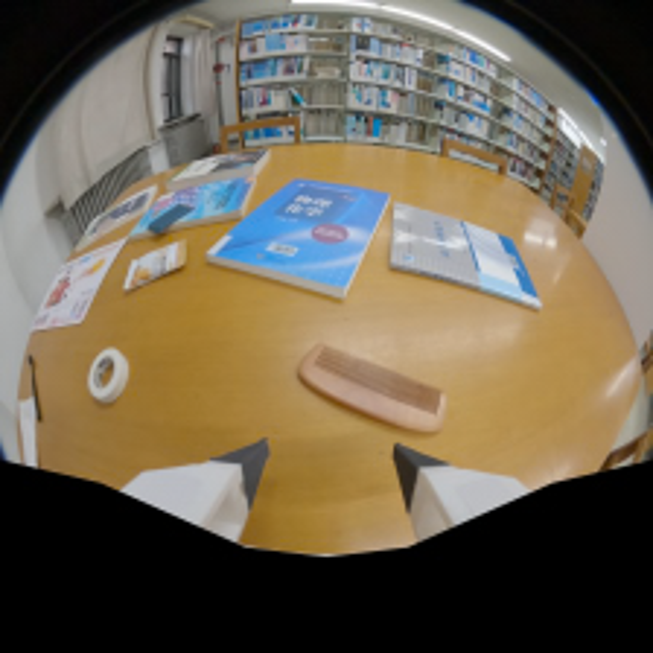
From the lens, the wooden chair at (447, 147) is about 0.771 m away.
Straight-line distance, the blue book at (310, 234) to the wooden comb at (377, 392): 0.241 m.
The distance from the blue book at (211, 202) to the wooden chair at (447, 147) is 0.964 m.
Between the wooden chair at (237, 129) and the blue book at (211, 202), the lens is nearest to the blue book.
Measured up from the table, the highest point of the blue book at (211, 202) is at 0.019 m.
